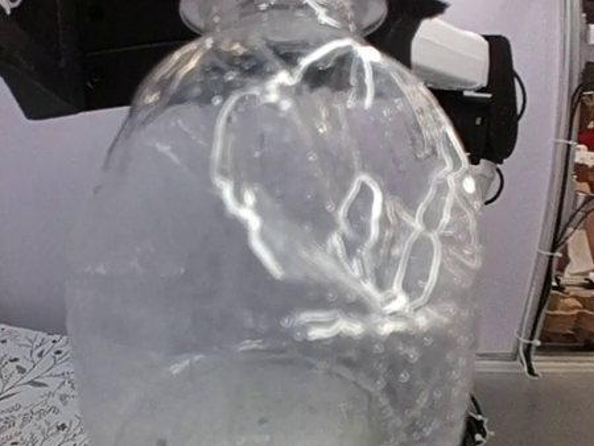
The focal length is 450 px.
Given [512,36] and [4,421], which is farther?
[512,36]

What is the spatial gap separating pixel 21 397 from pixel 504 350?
2.529 feet

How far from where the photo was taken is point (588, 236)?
1.174 m

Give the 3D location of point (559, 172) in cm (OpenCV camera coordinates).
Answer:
(42.2, -8.5, 64.1)

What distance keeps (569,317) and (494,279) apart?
243 millimetres

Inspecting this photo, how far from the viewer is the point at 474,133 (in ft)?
1.377

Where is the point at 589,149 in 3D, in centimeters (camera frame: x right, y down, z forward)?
(49.0, -12.7, 64.2)

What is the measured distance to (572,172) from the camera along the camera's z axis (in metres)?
0.636

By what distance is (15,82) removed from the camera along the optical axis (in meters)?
0.092

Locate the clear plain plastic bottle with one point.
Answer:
[277,308]

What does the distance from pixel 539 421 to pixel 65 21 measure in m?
0.680

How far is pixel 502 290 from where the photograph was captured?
27.51 inches

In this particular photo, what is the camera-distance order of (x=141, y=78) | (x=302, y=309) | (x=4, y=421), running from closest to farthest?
(x=302, y=309), (x=141, y=78), (x=4, y=421)

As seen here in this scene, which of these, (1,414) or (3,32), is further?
(1,414)

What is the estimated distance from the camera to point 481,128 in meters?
0.415

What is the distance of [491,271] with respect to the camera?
69.3 centimetres

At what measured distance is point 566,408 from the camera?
55.9 centimetres
